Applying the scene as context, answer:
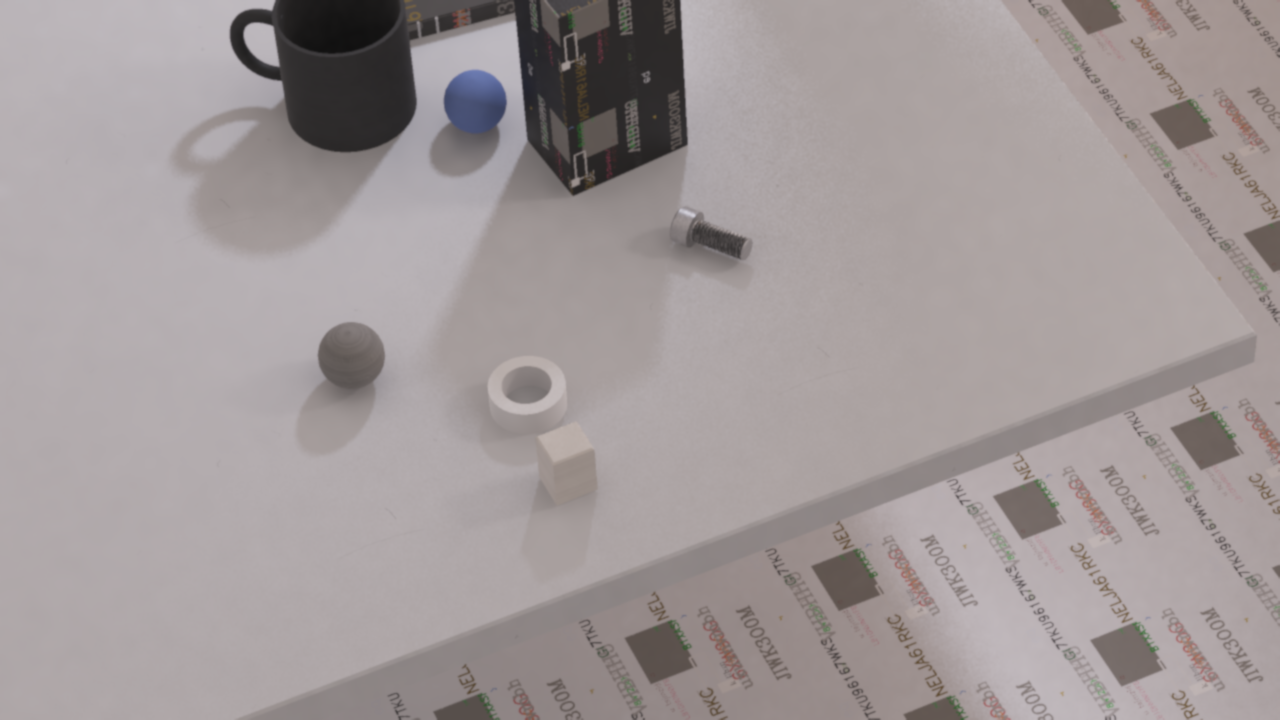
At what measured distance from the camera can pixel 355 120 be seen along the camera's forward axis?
2.60m

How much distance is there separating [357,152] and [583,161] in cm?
16.3

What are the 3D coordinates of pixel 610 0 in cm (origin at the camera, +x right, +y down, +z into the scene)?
(-1.9, -22.9, 247.9)

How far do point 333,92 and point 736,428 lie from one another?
1.214ft

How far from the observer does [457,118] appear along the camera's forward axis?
8.552 feet

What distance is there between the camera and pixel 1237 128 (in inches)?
139.57

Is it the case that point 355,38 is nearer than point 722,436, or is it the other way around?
point 722,436

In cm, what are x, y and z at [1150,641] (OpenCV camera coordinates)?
(41.5, 22.9, 316.1)

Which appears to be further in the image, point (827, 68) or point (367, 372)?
point (827, 68)

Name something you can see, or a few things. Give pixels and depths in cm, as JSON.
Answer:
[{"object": "ball", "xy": [475, 101], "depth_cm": 259.9}, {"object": "mug", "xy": [338, 68], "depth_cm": 256.5}]

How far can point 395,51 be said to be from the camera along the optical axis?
2.58m

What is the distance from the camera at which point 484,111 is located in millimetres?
2601

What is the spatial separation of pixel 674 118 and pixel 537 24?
133mm

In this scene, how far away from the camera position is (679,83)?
8.421 feet

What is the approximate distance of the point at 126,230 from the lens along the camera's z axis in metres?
2.58

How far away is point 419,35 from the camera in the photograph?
269.3 cm

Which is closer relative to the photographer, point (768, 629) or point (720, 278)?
point (720, 278)

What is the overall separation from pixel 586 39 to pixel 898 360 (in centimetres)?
28.6
